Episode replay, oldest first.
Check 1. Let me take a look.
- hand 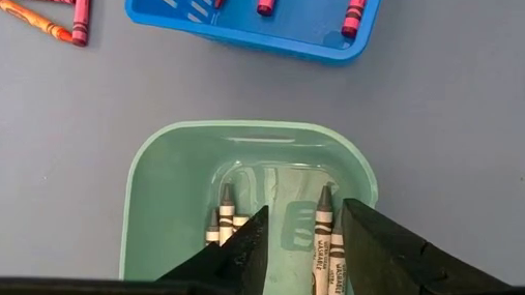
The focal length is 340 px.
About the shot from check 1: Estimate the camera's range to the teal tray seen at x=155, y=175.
~15.4 cm
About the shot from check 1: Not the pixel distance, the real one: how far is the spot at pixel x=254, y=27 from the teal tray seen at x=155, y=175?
~10.2 cm
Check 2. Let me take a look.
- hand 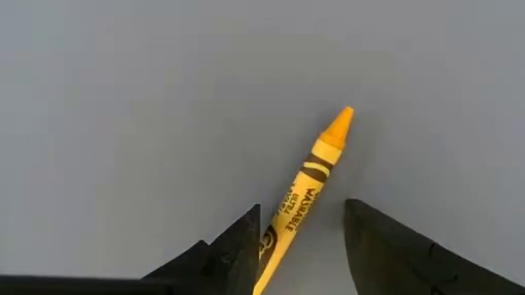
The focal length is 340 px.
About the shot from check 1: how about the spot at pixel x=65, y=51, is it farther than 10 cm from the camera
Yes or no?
yes
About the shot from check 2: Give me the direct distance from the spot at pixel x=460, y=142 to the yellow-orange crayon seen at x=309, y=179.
~4.7 cm
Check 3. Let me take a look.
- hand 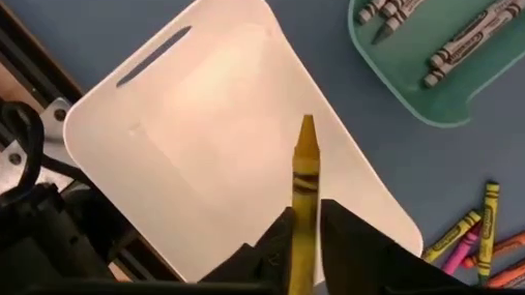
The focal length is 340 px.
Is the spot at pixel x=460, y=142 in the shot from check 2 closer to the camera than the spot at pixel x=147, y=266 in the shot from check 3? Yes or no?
yes
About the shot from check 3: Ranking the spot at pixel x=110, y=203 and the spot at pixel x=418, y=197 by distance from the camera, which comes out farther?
the spot at pixel x=418, y=197
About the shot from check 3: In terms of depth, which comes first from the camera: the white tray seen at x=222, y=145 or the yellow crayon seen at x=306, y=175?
the yellow crayon
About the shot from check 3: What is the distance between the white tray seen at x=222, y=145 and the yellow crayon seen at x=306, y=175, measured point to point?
~17.5 cm
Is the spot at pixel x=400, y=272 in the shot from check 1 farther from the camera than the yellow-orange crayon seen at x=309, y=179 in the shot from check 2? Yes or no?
no
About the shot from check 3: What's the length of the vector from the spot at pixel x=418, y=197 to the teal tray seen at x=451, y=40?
~12.2 cm
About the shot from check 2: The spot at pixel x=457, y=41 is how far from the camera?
~9.8 cm
